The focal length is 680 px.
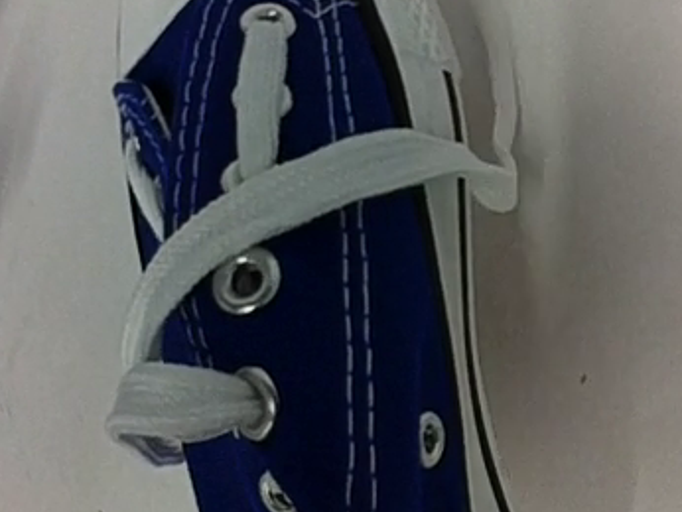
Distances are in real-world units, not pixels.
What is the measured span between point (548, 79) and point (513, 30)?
0.024m

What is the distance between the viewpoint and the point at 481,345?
21.0 centimetres

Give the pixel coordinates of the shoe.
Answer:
(310, 268)

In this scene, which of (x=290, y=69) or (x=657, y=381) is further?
(x=657, y=381)

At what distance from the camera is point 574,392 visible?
195 millimetres

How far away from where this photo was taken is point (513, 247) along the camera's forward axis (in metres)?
0.212

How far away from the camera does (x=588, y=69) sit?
211 mm

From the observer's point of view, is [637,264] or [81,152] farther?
[81,152]

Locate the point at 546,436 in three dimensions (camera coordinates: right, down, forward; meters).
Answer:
(0.062, 0.056, 0.196)

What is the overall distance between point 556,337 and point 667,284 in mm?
38

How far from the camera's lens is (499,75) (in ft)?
0.737

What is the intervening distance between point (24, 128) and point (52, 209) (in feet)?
0.191

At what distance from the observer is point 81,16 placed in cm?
33.0

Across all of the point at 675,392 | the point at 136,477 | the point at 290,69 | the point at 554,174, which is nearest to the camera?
the point at 290,69

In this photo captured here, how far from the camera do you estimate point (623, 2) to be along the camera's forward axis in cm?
21.0

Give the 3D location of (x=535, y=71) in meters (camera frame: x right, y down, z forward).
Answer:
(0.066, -0.063, 0.220)

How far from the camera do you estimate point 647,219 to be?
0.195 meters

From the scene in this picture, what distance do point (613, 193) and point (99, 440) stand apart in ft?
0.730
